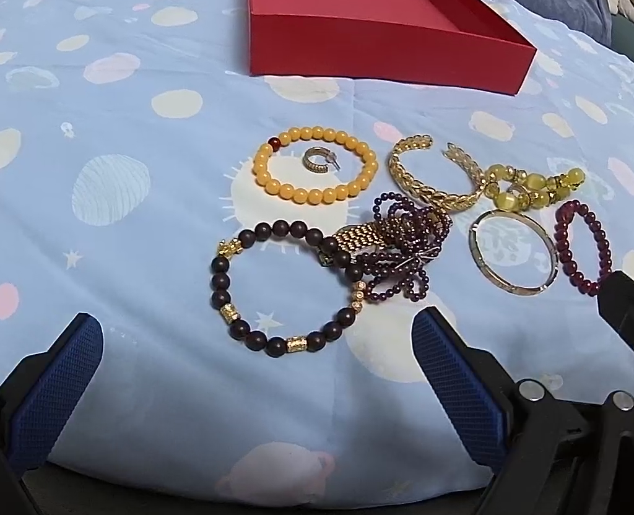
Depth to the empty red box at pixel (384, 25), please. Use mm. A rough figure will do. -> Estimated at 223mm.
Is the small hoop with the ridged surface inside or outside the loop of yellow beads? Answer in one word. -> Inside
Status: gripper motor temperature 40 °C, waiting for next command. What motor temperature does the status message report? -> The gripper motor temperature is reported as 40 °C.
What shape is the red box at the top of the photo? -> rectangular, with straight sides
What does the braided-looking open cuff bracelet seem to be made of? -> It seems to be made of gold-coloured metal.
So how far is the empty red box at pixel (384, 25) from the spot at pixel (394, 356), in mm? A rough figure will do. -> Estimated: 208mm.
